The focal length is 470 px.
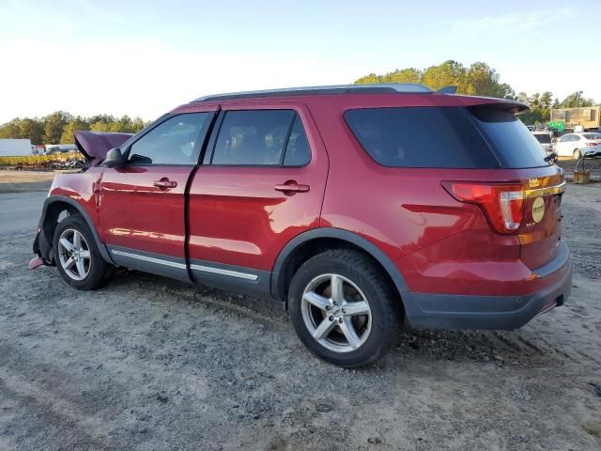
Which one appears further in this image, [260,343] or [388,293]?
[260,343]

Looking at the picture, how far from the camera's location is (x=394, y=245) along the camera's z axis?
288 cm

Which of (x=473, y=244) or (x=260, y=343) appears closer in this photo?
(x=473, y=244)

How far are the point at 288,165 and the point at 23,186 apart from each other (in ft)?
64.9

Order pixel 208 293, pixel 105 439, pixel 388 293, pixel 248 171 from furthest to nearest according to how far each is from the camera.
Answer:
pixel 208 293 > pixel 248 171 > pixel 388 293 > pixel 105 439

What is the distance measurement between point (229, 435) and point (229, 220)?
1587 millimetres

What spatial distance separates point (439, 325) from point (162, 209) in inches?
95.5

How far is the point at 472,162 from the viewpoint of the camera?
2.71 metres

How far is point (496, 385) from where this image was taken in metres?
3.00

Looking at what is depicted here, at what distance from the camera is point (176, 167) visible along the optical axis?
3.99 metres

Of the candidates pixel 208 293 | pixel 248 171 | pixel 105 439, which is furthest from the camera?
pixel 208 293

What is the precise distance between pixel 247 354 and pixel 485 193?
1.98 metres

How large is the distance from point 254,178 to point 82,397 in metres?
1.79

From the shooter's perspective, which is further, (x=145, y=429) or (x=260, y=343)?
(x=260, y=343)

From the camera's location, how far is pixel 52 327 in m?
3.93

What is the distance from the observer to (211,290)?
484 centimetres

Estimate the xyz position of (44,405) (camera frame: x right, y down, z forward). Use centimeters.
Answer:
(-151, 106, 280)

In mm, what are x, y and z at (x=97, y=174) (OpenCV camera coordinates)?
(-1976, -497, 4602)

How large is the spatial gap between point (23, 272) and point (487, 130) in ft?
17.4

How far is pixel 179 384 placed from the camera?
3041 millimetres

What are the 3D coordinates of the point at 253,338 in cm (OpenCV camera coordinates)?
(-37, 89, 372)

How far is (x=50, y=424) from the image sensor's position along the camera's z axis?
2617mm

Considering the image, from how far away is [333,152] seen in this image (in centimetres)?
315
